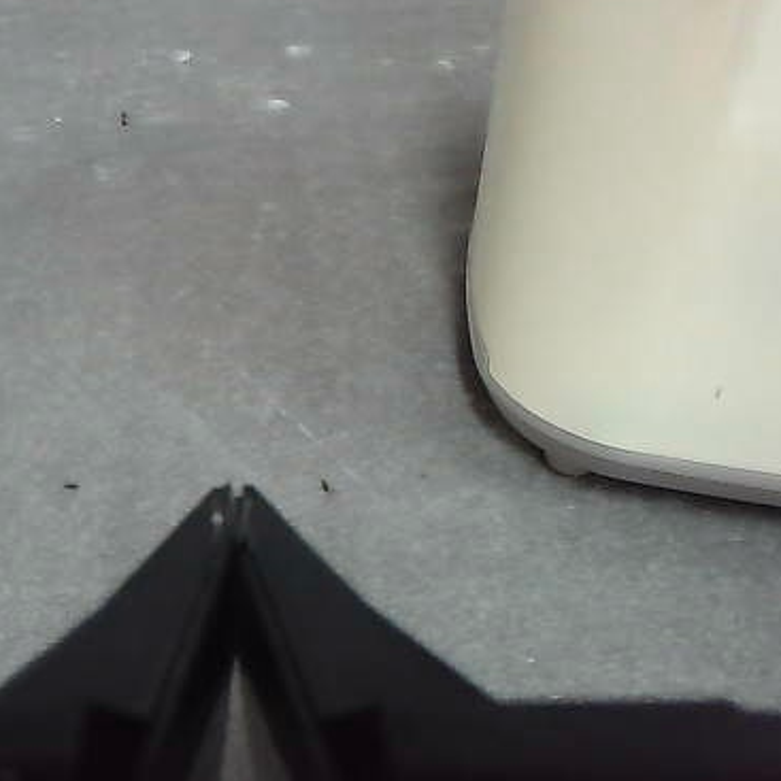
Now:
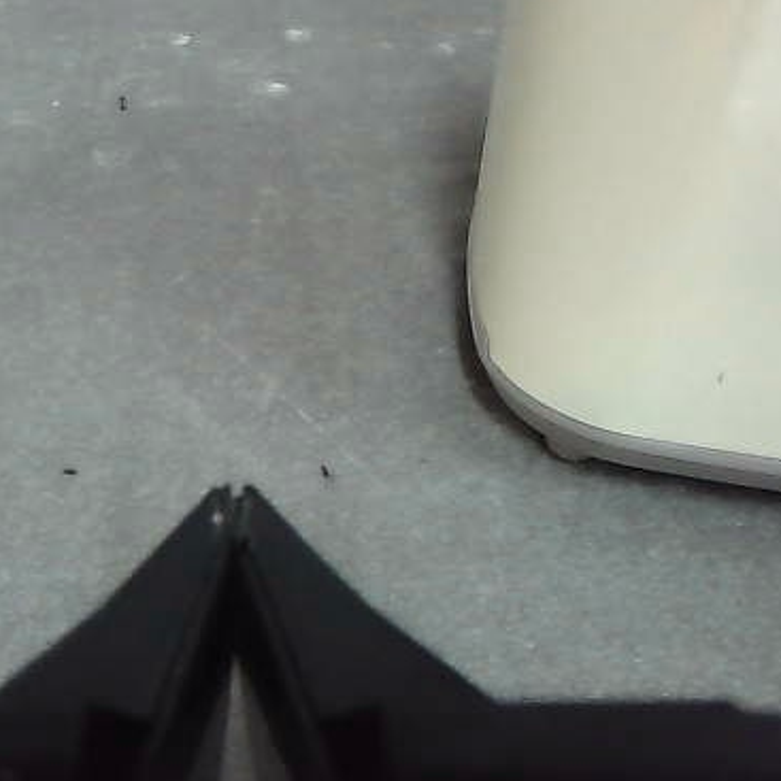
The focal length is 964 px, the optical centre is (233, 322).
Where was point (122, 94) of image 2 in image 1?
[123, 111]
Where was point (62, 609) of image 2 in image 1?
[63, 624]
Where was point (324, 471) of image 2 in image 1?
[324, 486]
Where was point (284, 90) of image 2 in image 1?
[284, 106]
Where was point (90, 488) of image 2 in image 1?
[91, 503]
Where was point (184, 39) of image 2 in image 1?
[185, 56]
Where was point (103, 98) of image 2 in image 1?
[104, 115]
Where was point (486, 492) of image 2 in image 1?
[486, 507]
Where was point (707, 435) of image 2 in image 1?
[706, 450]
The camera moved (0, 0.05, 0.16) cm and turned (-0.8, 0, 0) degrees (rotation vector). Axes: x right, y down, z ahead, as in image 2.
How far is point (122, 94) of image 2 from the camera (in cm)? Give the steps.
Match in image 1: (123, 111)
Lens distortion: small
Without the rotation = (123, 111) rotated by (0.8, 0, 0) degrees = (123, 97)
Shift in y = 97 - 94 = 3 px, too small to triangulate
Depth ≈ 47.7 cm
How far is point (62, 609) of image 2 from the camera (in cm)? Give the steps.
Match in image 1: (63, 624)
Lens distortion: small
Without the rotation = (63, 624) rotated by (0.8, 0, 0) degrees = (64, 609)
Shift in x = 64 - 62 = 2 px, too small to triangulate
Depth ≈ 23.8 cm
